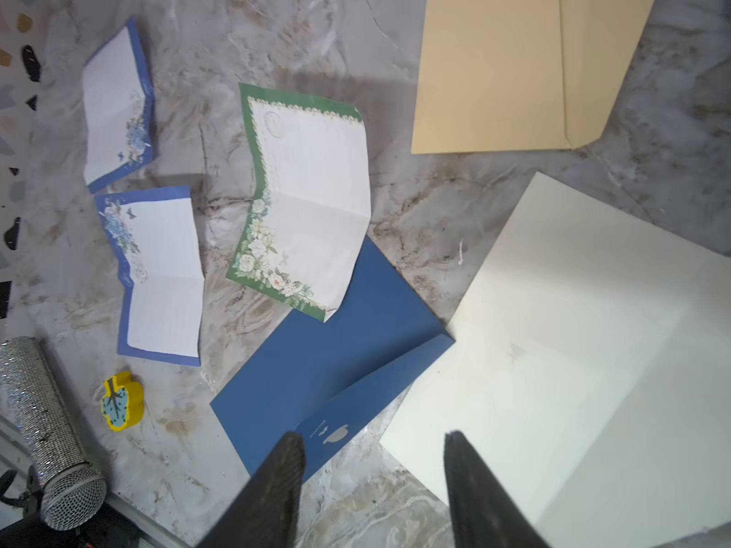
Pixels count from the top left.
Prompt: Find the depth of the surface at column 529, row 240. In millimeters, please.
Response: 206

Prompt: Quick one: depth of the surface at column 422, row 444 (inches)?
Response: 9.0

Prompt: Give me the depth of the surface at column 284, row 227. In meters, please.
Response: 0.284

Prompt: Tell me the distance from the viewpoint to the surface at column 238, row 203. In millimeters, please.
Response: 307

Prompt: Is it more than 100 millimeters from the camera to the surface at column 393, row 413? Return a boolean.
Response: True

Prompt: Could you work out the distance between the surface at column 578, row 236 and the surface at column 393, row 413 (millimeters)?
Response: 176

